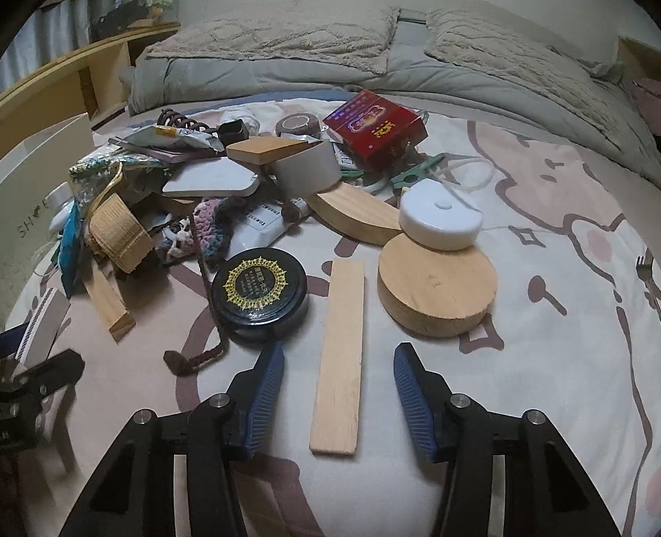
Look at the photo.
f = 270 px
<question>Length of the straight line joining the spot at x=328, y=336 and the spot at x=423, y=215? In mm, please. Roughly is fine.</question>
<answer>84 millimeters</answer>
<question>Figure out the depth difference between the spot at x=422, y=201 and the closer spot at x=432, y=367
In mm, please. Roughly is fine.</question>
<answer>41 millimeters</answer>
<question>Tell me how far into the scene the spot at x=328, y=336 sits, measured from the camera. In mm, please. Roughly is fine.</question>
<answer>115 millimeters</answer>
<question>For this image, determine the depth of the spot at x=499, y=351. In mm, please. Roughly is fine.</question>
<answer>111 millimeters</answer>
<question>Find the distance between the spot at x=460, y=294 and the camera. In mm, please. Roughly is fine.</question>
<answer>120 millimeters</answer>
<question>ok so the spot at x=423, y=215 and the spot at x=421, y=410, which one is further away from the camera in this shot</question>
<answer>The spot at x=423, y=215</answer>
